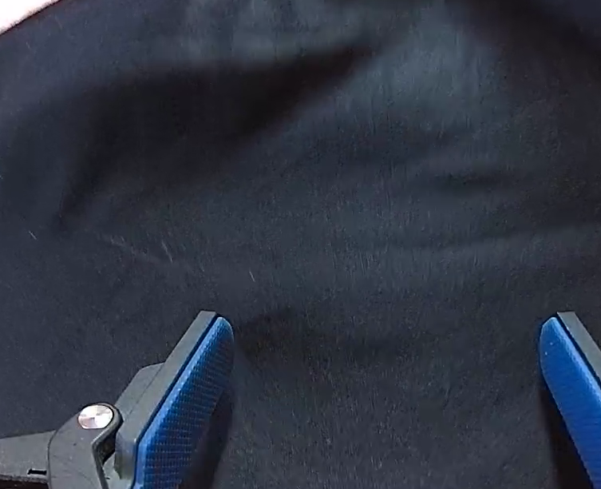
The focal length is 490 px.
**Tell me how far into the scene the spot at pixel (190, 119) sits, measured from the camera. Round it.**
The spot at pixel (190, 119) sits about 16 centimetres away.

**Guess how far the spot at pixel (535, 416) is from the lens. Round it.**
Close to 12 centimetres.

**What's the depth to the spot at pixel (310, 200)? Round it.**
15 centimetres or so.

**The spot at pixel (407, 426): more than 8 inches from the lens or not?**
Nope

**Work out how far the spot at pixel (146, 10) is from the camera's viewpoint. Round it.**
Somewhere near 17 centimetres.

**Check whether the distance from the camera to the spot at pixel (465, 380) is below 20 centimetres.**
Yep

